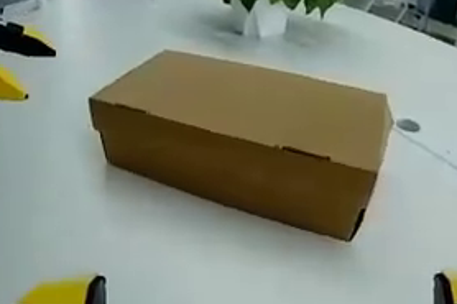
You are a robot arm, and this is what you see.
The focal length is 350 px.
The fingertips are 14 centimeters off the table.
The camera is 26 centimeters above the table.
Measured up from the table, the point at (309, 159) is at 9 centimeters.
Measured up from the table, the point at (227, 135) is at 9 centimeters.
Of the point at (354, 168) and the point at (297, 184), the point at (354, 168) is higher.
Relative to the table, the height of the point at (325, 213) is 3 centimeters.
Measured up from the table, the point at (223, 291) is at 0 centimeters.
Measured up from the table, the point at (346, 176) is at 8 centimeters.
